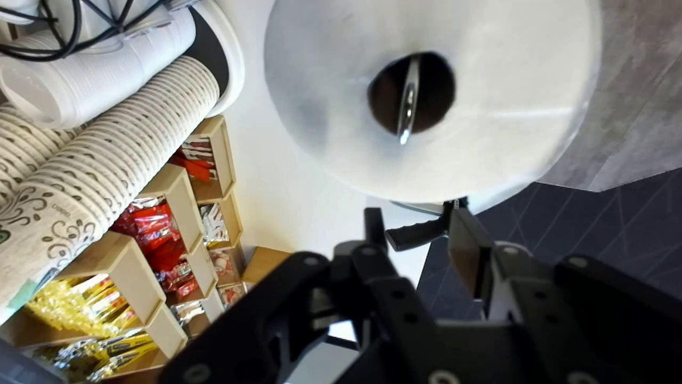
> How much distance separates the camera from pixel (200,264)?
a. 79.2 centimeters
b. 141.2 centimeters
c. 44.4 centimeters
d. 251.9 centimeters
a. 79.2 centimeters
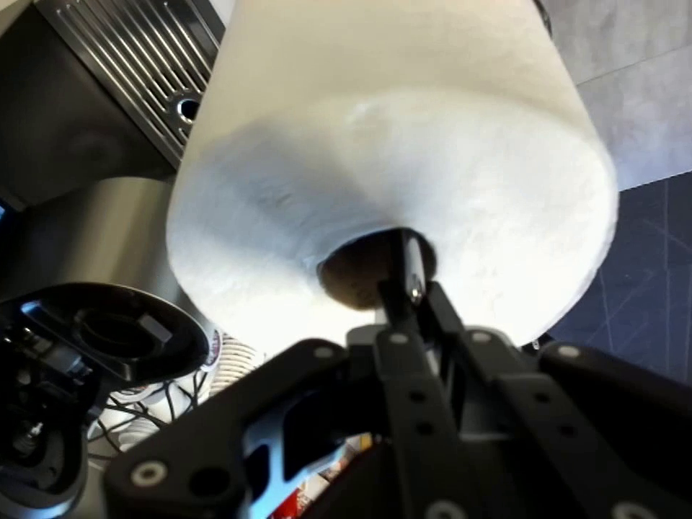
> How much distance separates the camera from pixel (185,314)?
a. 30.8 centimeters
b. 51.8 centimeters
a. 30.8 centimeters
